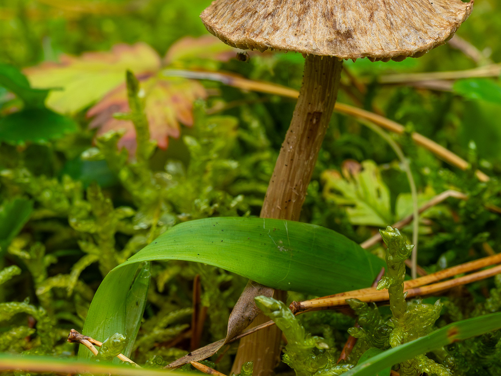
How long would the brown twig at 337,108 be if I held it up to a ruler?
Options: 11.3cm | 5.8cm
5.8cm

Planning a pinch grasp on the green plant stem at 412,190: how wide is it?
0.1cm

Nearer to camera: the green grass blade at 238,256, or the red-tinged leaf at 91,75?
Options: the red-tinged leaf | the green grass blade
the green grass blade

